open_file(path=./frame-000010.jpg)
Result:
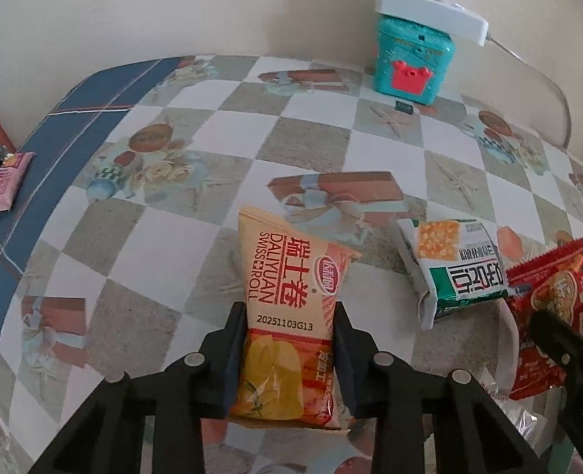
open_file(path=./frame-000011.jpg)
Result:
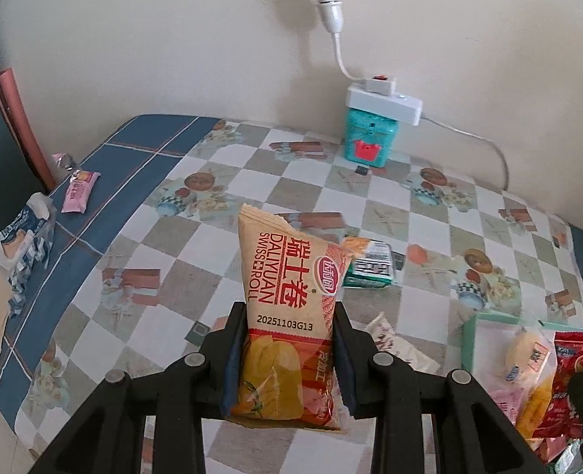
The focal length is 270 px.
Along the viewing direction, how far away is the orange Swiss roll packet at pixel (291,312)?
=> 10.1 cm
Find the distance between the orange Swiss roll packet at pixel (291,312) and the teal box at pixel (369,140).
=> 35.9 cm
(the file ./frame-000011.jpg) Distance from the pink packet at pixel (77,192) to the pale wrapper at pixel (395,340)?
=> 51.3 cm
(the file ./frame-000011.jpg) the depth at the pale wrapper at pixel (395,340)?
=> 23.5 cm
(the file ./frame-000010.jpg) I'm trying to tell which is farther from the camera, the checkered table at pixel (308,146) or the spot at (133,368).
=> The checkered table at pixel (308,146)
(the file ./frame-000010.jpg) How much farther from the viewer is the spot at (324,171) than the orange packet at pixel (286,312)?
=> 9.4 cm
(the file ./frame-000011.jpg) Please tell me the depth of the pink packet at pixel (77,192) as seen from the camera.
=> 34.6 cm
